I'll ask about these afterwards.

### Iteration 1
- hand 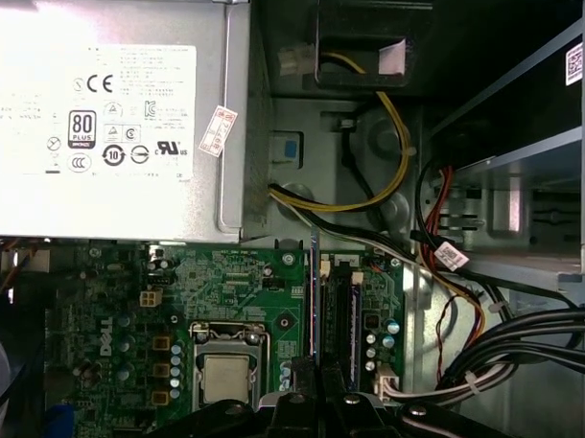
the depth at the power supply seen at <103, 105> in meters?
0.119

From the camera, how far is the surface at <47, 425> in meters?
0.235

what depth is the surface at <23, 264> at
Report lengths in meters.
0.224

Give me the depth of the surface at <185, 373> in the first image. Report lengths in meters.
0.254

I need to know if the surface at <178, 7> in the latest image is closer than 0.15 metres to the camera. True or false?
true


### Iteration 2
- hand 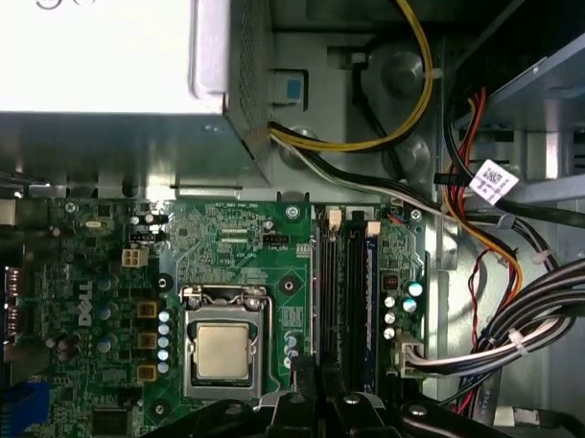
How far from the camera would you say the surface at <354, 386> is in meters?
0.213

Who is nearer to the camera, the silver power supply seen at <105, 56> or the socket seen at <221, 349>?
silver power supply

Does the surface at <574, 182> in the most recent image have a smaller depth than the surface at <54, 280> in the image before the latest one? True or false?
true

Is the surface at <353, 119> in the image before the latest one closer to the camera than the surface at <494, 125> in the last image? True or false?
false


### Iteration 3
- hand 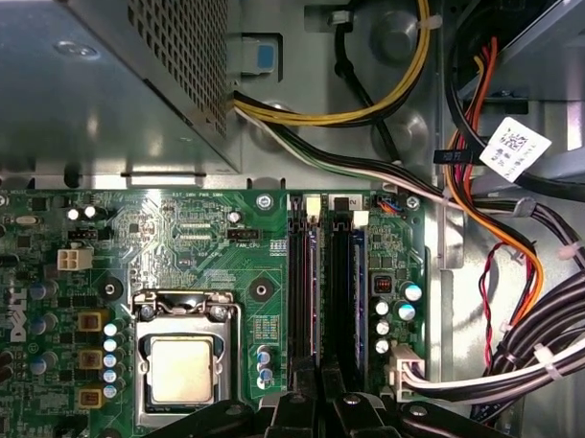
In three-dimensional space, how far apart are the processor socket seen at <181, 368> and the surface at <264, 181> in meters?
0.100

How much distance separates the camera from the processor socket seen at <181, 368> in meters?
0.180

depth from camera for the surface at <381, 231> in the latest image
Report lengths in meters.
0.186

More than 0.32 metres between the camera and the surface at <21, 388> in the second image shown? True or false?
false

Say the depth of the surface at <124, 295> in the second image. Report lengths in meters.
0.224

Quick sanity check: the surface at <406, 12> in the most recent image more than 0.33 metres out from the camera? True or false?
false

